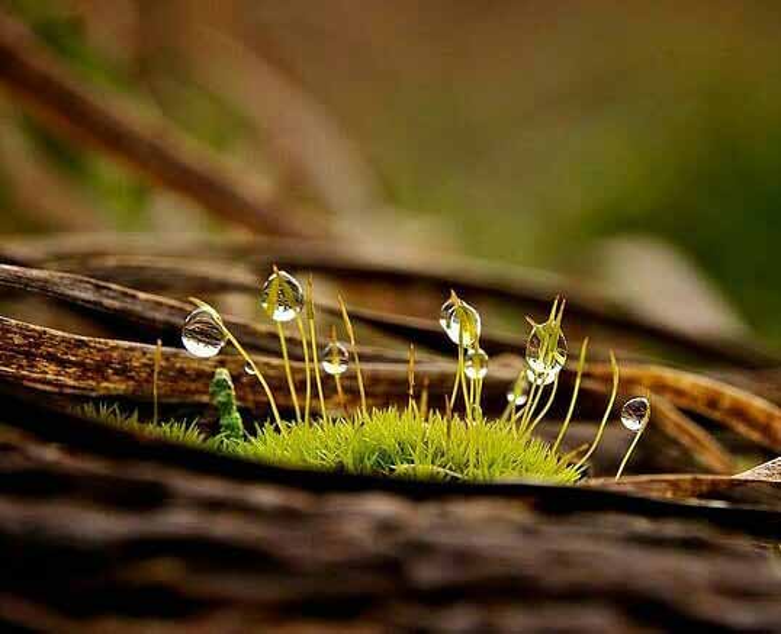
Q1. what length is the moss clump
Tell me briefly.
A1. Roughly 3.2 cm.

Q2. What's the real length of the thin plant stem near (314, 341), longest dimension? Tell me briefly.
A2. It comes to about 1.4 cm.

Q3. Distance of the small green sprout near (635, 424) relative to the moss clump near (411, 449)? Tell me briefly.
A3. roughly 2.6 cm

